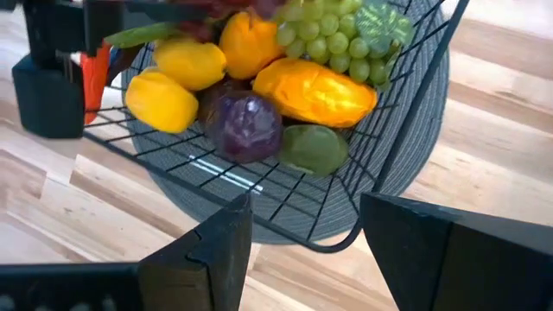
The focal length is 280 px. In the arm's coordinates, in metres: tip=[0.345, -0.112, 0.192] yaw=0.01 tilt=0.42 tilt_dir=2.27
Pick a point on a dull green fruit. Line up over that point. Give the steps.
Dull green fruit: pixel (313, 149)
Where the gripper would land: (339, 169)
Offset right in the picture ≈ -0.023 m
Offset up in the picture ≈ 0.018 m
Picture right, in the arm's axes = (cos(yaw), sin(yaw)) = (cos(0.01), sin(0.01)) = (1.000, 0.010)
Picture up, in the arm's axes = (-sin(yaw), cos(yaw)) = (-0.010, 1.000)
Move = offset right × picture right + offset up × picture up = -0.023 × (1.000, 0.010) + 0.018 × (-0.010, 1.000) = (-0.023, 0.018) m
Goal = tip + move = (0.345, -0.112) + (-0.023, 0.018) = (0.322, -0.094) m
Length of the move = √((-0.023)² + 0.018²) = 0.029 m
Already lined up (within 0.02 m)? 0.029 ≥ 0.02, so no
